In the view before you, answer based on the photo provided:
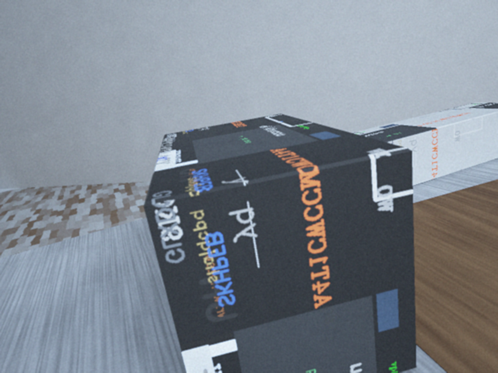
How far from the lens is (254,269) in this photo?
9.1cm

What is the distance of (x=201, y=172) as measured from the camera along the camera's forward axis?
0.327ft

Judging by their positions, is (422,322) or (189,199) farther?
(422,322)

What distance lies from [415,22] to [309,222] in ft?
8.379

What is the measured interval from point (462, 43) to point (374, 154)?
256.6 centimetres

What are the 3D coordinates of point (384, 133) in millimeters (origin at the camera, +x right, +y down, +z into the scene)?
(100, -39, 264)

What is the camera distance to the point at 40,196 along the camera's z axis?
342.7 centimetres

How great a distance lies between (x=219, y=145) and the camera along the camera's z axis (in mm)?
136

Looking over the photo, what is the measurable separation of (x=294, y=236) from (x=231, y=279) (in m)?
0.019

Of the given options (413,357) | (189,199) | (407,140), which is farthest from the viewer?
(407,140)

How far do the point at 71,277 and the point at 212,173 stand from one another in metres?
0.153

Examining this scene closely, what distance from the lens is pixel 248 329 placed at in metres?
0.096

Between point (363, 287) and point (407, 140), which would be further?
point (407, 140)

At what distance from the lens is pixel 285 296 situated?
0.095m

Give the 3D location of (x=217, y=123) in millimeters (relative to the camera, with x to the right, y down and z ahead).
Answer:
(-254, -510, 2878)

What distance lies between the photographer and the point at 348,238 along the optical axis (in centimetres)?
9.4

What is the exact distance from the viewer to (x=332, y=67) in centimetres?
244.8
